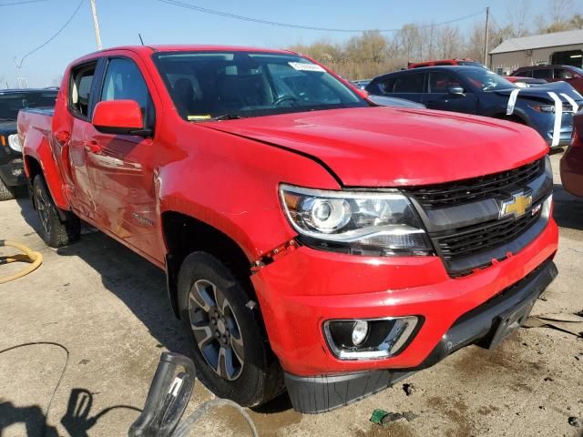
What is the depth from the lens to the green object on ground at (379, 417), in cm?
237.2
